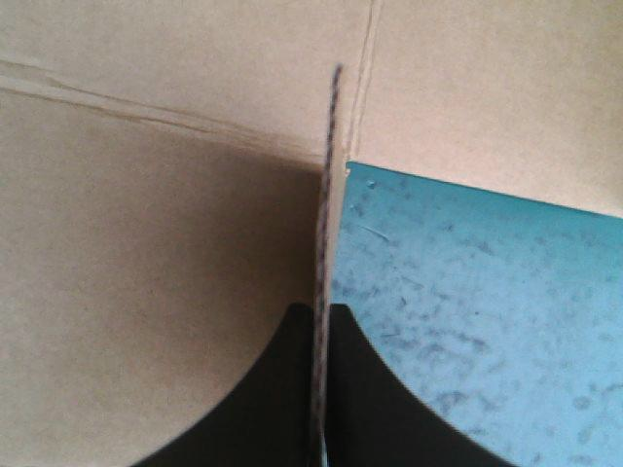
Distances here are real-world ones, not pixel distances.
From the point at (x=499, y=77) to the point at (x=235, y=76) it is 3.5 in.
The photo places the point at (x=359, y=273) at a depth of 5.9 in.
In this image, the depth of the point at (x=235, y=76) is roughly 5.6 in.
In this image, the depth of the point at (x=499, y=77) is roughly 6.5 in.
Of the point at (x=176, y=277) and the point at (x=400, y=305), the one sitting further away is the point at (x=400, y=305).
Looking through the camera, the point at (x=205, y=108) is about 5.5 in away.
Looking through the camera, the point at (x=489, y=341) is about 6.3 in away.
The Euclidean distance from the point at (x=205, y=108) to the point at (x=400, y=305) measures 3.4 in.
